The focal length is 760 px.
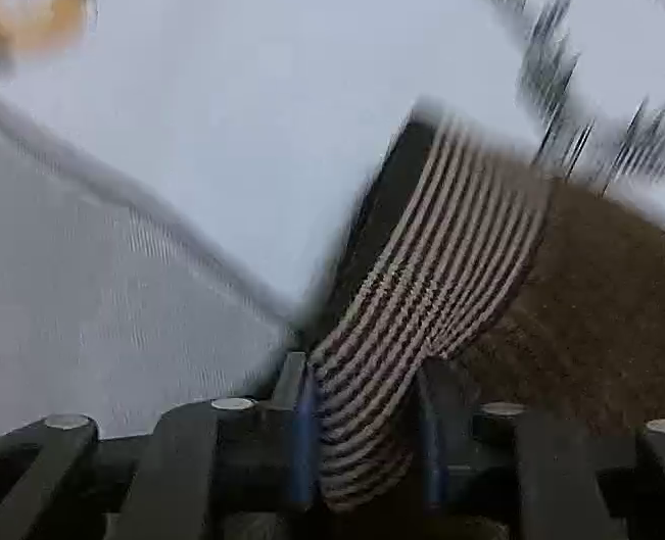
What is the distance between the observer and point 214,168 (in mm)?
261

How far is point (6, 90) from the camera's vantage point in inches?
10.09

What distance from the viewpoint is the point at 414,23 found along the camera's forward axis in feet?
0.968

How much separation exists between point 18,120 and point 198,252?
3.29 inches

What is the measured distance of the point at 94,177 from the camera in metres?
0.253

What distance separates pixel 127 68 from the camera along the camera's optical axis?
267mm

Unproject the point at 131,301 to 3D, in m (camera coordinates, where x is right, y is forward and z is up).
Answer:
(-0.066, 0.242, -0.011)

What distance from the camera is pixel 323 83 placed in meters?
0.279

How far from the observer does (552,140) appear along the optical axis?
0.948 ft

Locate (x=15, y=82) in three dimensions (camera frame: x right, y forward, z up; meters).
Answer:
(-0.119, 0.258, 0.067)

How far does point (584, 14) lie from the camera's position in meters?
0.313

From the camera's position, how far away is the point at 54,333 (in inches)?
9.26

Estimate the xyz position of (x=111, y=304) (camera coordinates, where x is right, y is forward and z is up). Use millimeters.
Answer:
(-72, 241, -12)
